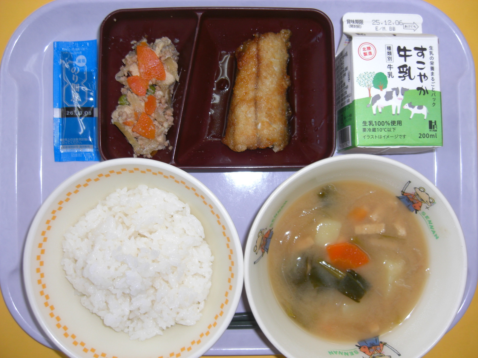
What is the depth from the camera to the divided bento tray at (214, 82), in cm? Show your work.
Edge pixels: (98, 87), (334, 87)
True size parallel to the image plane ≈ 17.5 cm
Size in pixels = 334 − 98 = 236 px
Focal length ≈ 520 px
Distance = focal length × true size ÷ size in pixels = 520 × 17.5 ÷ 236 = 38.6 cm
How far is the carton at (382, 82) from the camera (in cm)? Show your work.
Edge pixels: (389, 13), (389, 152)
True size parallel to the image plane ≈ 10.0 cm
Size in pixels = 152 − 13 = 139 px
Distance = focal length × true size ÷ size in pixels = 520 × 10.0 ÷ 139 = 37.4 cm
